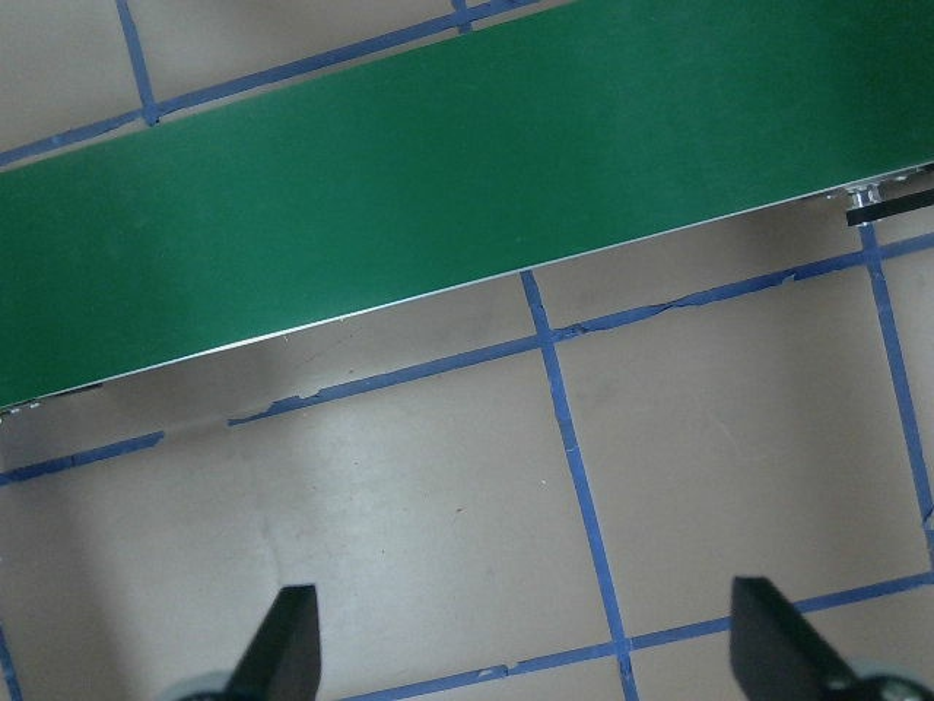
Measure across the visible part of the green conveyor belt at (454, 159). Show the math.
Real size ≈ 14.5 cm
Opposite edges: (426, 49), (485, 275)
Apparent size = √((485 - 426)² + (275 - 49)²) = 234 px
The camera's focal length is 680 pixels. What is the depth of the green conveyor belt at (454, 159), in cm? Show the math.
Distance = focal length × real size / apparent size = 680 × 14.5 / 234 = 42.1 cm
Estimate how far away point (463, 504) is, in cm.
51.5
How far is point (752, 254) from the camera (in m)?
0.49
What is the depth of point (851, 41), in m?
0.40
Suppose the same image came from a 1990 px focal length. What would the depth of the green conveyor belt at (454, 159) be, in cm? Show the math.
Distance = focal length × real size / apparent size = 1990 × 14.5 / 234 = 123.3 cm
